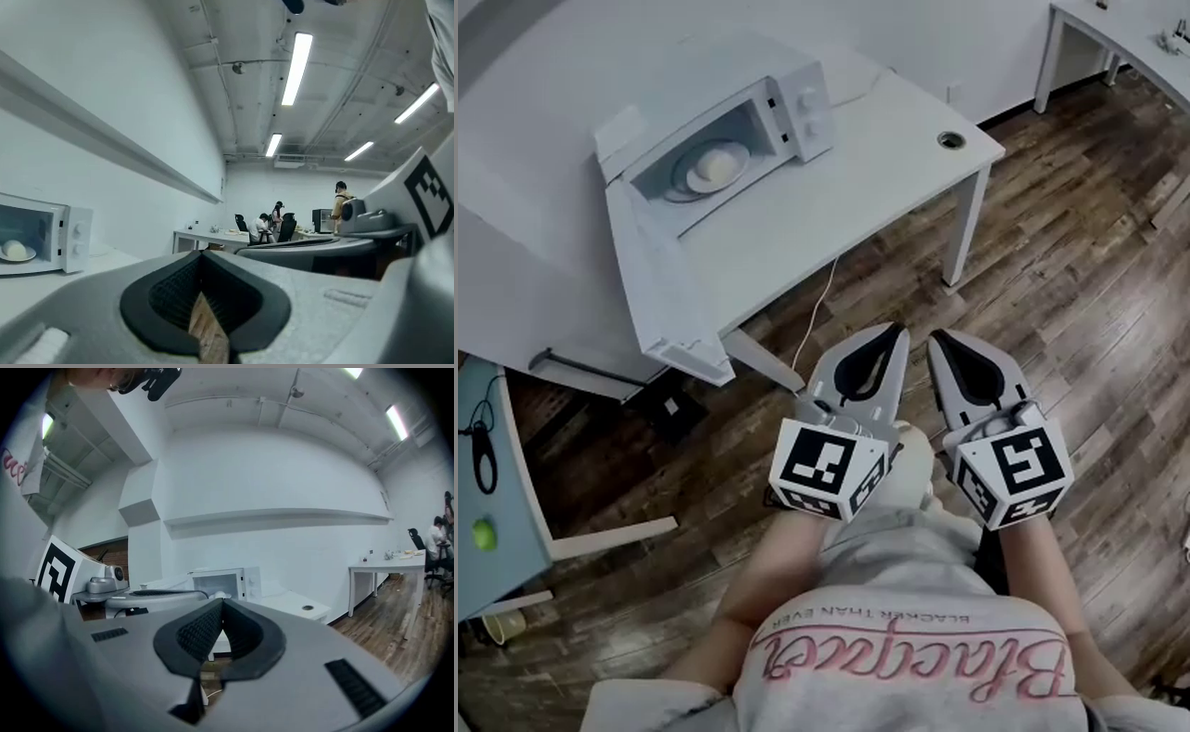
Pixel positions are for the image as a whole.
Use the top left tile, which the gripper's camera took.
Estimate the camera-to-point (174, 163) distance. 4.7 ft
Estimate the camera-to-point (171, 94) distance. 4.1 ft
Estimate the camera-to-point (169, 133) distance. 4.2 ft
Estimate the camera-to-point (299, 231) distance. 10.0 ft
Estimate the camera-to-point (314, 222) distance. 8.8 ft
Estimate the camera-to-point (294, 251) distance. 0.3 ft
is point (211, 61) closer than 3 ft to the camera no
